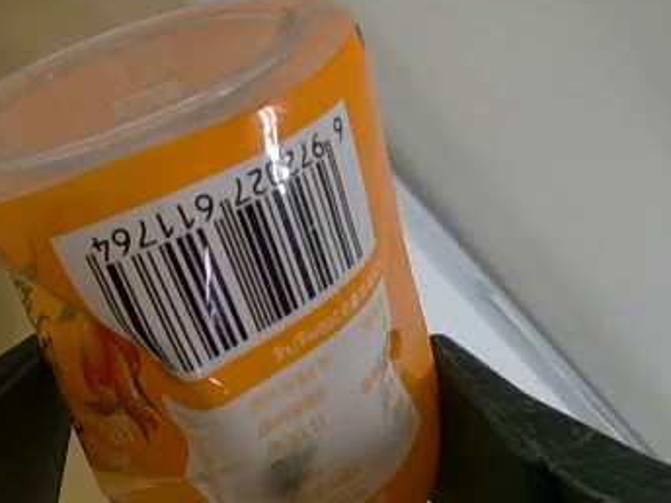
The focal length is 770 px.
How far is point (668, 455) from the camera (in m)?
0.800
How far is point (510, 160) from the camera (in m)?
0.576
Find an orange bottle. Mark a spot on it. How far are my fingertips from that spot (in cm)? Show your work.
Where the fingertips would meet: pixel (246, 347), depth ≈ 14.9 cm
Orange bottle: pixel (178, 180), depth ≈ 8.5 cm
Forward = object depth - fingertip depth = 8.5 - 14.9 = -6.4 cm
Right of the fingertips ≈ -0.5 cm
Down from the fingertips ≈ -2.6 cm
Straight-line distance = √(forward² + right² + down²) = √((-6.4)² + (-0.5)² + (-2.6)²) = 6.9 cm
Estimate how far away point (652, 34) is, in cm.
44.4
